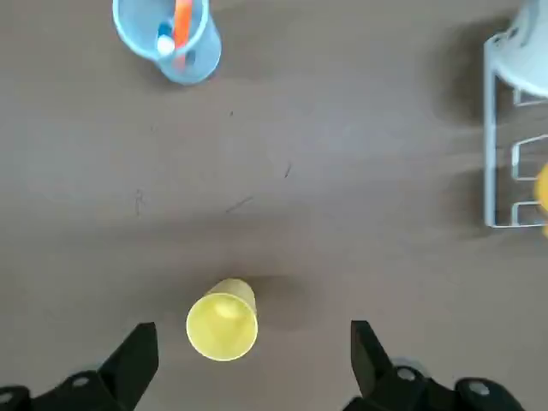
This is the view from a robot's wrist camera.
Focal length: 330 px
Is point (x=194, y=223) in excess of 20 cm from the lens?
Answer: Yes
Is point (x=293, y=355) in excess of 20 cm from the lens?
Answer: Yes
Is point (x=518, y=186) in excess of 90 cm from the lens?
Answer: No
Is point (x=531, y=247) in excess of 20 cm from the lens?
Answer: Yes
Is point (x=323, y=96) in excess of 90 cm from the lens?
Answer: No
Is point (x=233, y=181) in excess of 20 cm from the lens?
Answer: Yes
